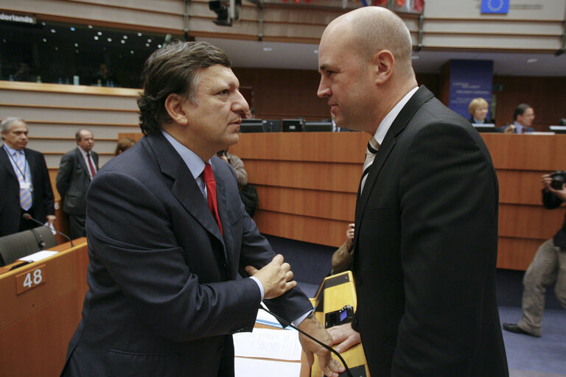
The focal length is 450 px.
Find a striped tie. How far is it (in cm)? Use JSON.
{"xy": [23, 180], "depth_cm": 317.8}
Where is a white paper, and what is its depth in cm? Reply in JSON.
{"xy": [268, 344], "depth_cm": 163.8}
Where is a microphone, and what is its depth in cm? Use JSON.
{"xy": [30, 218], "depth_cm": 246.5}
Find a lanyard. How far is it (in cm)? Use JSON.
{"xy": [16, 164], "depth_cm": 317.1}
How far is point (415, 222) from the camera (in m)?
1.13
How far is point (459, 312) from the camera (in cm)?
111.3
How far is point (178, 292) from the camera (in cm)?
119.2
